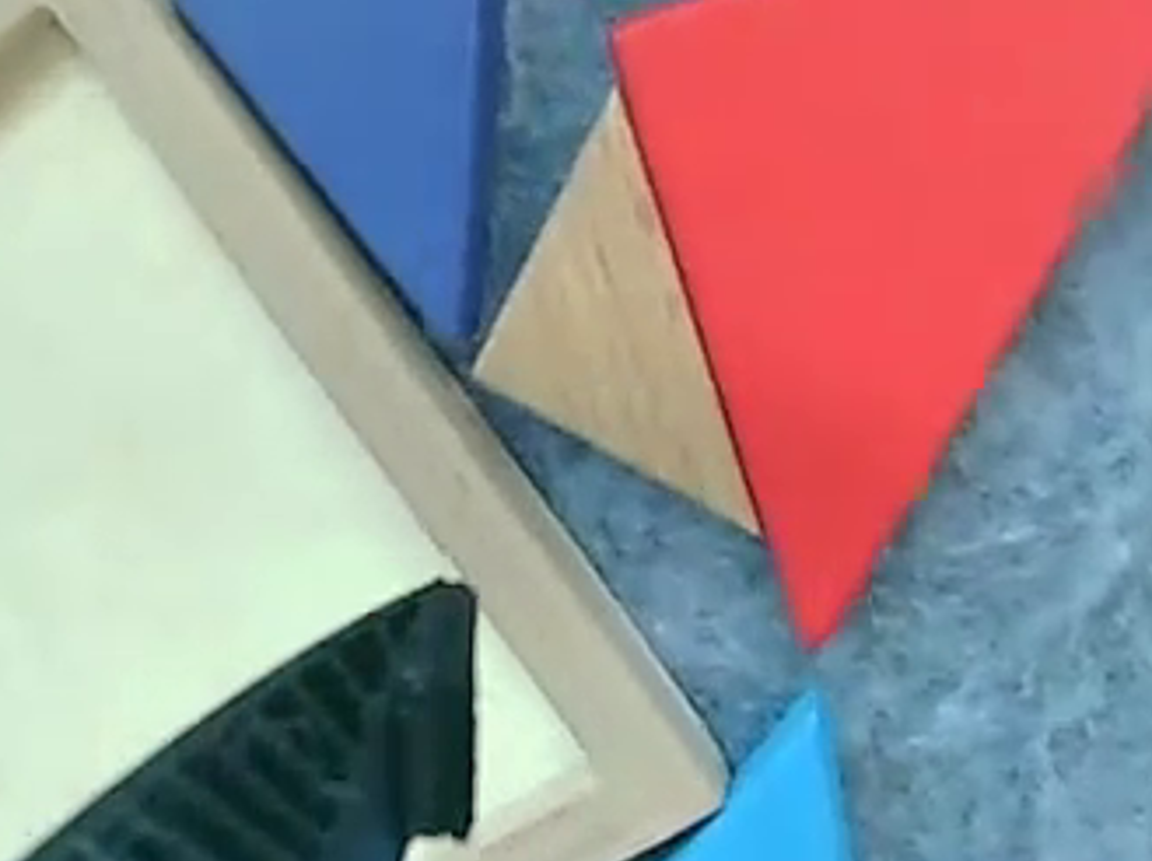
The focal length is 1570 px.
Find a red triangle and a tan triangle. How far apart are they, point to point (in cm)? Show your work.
Red triangle: pixel (891, 120), depth ~ 15.0 cm
Tan triangle: pixel (593, 341), depth ~ 16.3 cm
Gap across the image ~ 3.5 cm
Depth gap = 16.3 - 15.0 = 1.3 cm
Straight-line distance = sqrt(gap across the image**2 + depth gap**2) = sqrt(3.5**2 + 1.3**2) = 3.7 cm
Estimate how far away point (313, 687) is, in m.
0.108
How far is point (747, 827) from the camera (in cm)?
17.4
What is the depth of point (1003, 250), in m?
0.150
